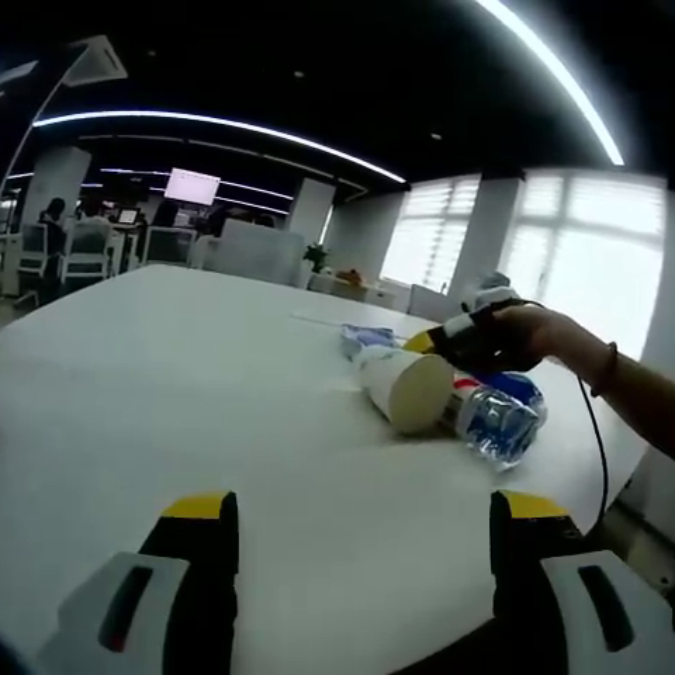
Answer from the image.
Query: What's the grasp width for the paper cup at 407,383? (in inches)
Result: The paper cup at 407,383: about 3.3in.
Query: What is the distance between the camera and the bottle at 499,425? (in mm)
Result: It's about 242mm away.
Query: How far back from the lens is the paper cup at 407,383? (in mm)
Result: I'd say 252mm.
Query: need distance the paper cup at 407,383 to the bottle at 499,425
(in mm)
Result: approx 92mm
